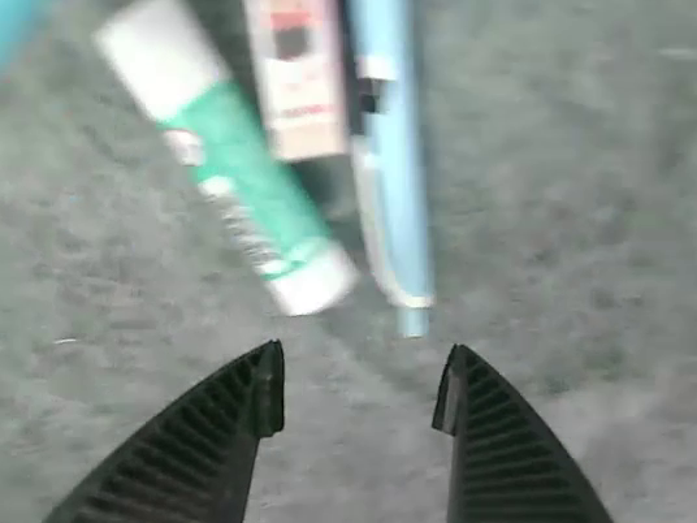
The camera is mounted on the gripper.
the depth at the point at (x=593, y=173)? Tell me briefly. -> Close to 163 millimeters.
What's the distance from my viewpoint to the point at (x=355, y=95)? Tell me briefly. -> The depth is 151 millimeters.
Less than 190 millimeters from the camera: is that where the glue stick at (x=233, y=173) is? -> yes
camera to the point at (x=258, y=96) distance pls
Tell me briefly. -> The depth is 152 millimeters.
How far away does the point at (x=688, y=401) sit from the point where this was shot? Tell me briefly. -> Maybe 190 millimeters.
